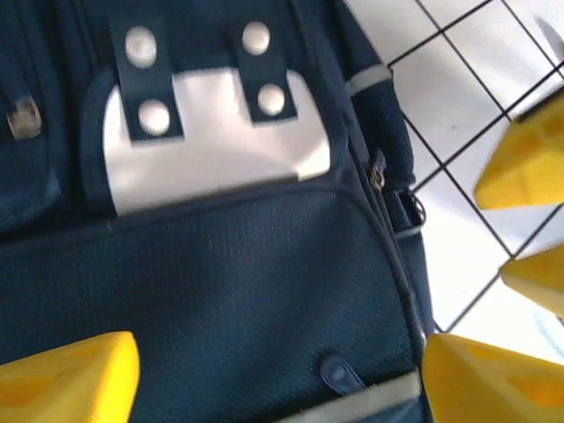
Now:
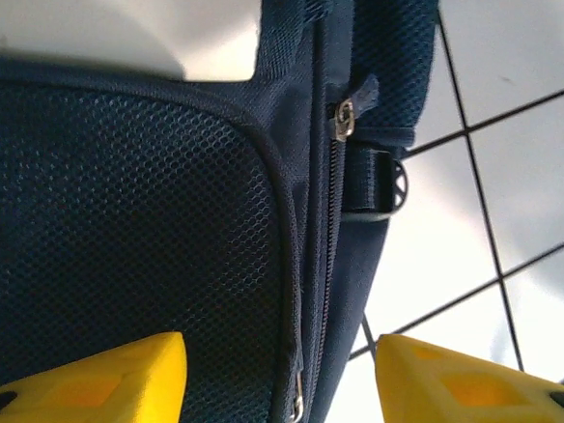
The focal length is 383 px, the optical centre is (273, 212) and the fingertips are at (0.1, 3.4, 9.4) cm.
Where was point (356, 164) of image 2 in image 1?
[390, 202]
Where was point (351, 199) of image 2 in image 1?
[395, 224]
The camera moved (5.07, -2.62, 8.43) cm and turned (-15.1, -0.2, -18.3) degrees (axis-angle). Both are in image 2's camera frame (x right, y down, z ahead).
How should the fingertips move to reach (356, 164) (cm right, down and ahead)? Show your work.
In image 1: (390, 202)
Lens distortion: small
Without the rotation = (390, 202) rotated by (15.1, 0.2, 18.3) degrees = (408, 139)
Disparity in x = 408 - 356 = 52 px
Pixels from centre = 408 - 273 = 135 px
Depth = (focal length * move right - pixels from centre * move ahead) / disparity = (383 * 5.07 - 135 * 8.43) / 52 = (1941.81 - 1138.05) / 52 = 803.76 / 52 = 15.5 cm
Right of the camera = (x - centre x) * depth / focal length = (356 - 273) * 15.5 / 383 = 3.4 cm
Down from the camera = (y - centre y) * depth / focal length = (164 - 212) * 15.5 / 383 = -1.9 cm
From the fingertips = (right, down, depth) - fingertips = (3.4, -1.9, 15.5) - (0.1, 3.4, 9.4) = (3.3, -5.3, 6.1) cm
Between the fingers? no
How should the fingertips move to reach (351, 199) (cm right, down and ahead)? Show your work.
In image 1: (395, 224)
Lens distortion: small
Without the rotation = (395, 224) rotated by (15.1, 0.2, 18.3) degrees = (404, 162)
Disparity in x = 404 - 351 = 53 px
Pixels from centre = 404 - 273 = 131 px
Depth = (focal length * move right - pixels from centre * move ahead) / disparity = (383 * 5.07 - 131 * 8.43) / 53 = (1941.81 - 1104.33) / 53 = 837.48 / 53 = 15.8 cm
Right of the camera = (x - centre x) * depth / focal length = (351 - 273) * 15.8 / 383 = 3.2 cm
Down from the camera = (y - centre y) * depth / focal length = (199 - 212) * 15.8 / 383 = -0.5 cm
From the fingertips = (right, down, depth) - fingertips = (3.2, -0.5, 15.8) - (0.1, 3.4, 9.4) = (3.1, -3.9, 6.4) cm
Between the fingers? no
